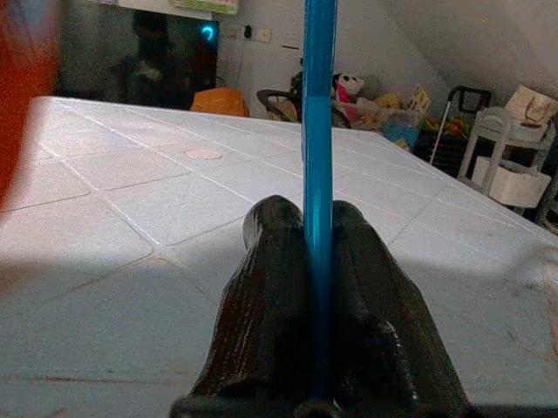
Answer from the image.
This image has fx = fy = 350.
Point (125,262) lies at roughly 23.4 cm from the camera.
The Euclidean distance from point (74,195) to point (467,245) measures 38.5 cm.
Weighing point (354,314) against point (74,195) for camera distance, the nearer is point (354,314).
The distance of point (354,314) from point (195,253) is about 21.2 cm.
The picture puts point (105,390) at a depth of 14.7 cm.
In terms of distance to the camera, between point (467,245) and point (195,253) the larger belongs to point (467,245).
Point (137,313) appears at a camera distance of 19.3 cm.
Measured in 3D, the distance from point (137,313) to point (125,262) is 5.2 cm.
